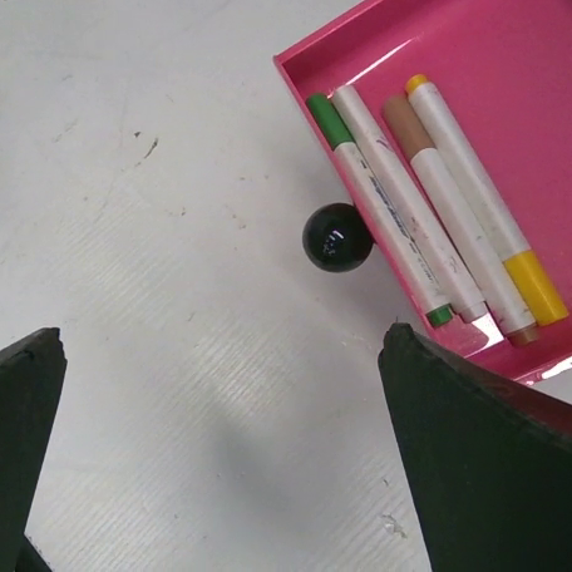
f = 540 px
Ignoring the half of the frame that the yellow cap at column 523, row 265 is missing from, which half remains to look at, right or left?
right

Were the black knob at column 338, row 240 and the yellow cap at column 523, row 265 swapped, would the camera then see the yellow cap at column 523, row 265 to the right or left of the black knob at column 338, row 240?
left

